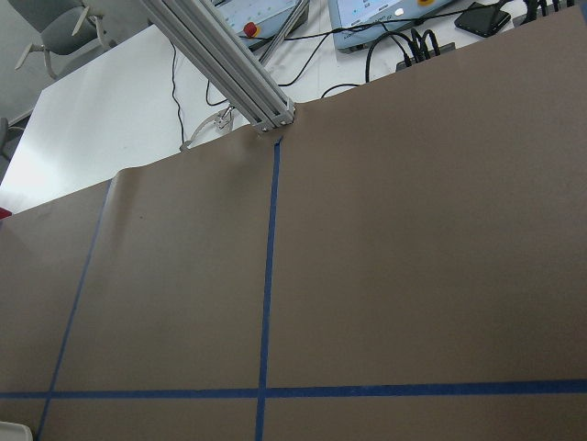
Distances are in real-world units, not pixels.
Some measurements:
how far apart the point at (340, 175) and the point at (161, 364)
34.4 centimetres

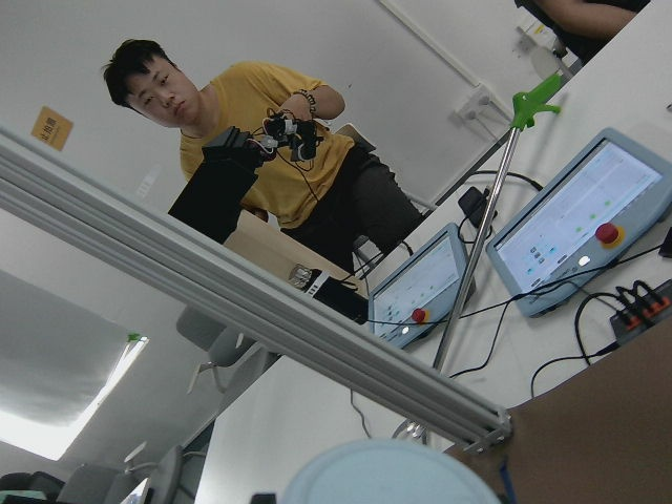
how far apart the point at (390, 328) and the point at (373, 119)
151.3 centimetres

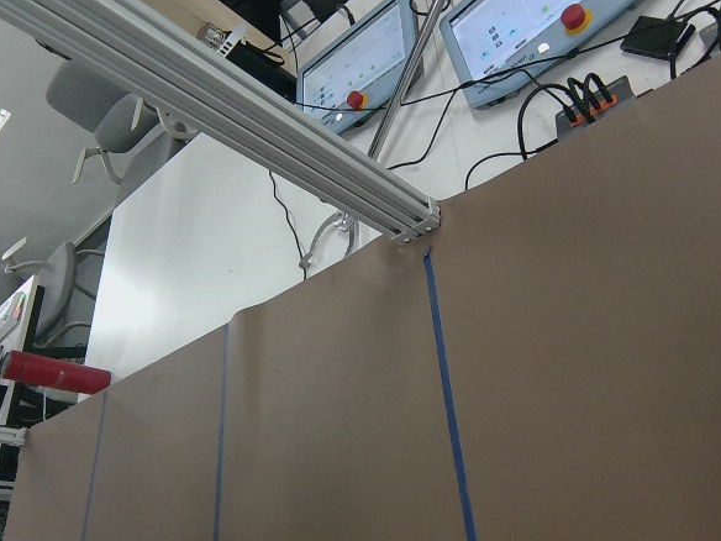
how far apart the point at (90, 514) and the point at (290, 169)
81.7 centimetres

